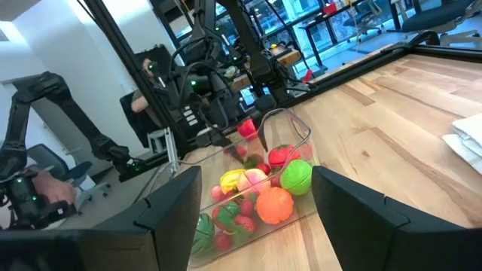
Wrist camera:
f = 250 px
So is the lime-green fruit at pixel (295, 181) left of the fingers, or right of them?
right

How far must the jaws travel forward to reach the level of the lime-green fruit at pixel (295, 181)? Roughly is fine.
168mm

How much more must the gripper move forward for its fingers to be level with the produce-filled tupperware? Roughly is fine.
163mm

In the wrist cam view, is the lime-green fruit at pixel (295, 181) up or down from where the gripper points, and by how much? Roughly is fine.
down by 105mm

